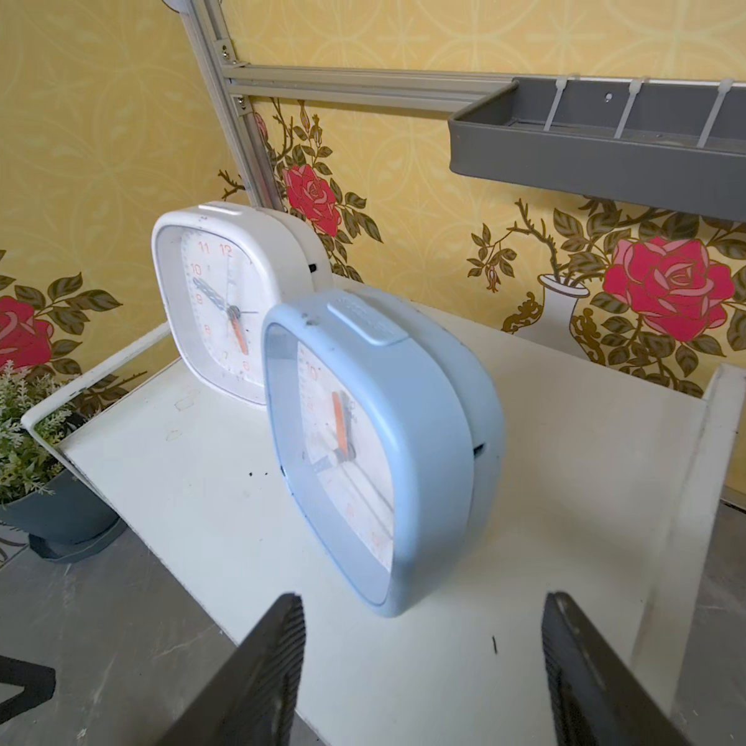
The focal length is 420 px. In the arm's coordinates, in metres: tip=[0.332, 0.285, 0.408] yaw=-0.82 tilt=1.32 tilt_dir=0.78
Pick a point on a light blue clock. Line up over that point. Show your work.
Light blue clock: pixel (386, 421)
Spot straight below the gripper: (437, 701)
Offset right in the image ≈ -0.006 m
Offset up in the image ≈ 0.039 m
Image right, in the arm's axes = (cos(yaw), sin(yaw)) = (cos(-0.82), sin(-0.82)) = (0.682, -0.731)
Image up, in the arm's axes = (-sin(yaw), cos(yaw)) = (0.731, 0.682)
Move = offset right · image right + offset up · image up = -0.006 · (0.682, -0.731) + 0.039 · (0.731, 0.682) = (0.024, 0.031) m
New position = tip + move = (0.332, 0.285) + (0.024, 0.031) = (0.356, 0.316) m
Distance to move = √(0.024² + 0.031²) = 0.039 m
Lined up already (within 0.02 m)? 0.039 ≥ 0.02, so no
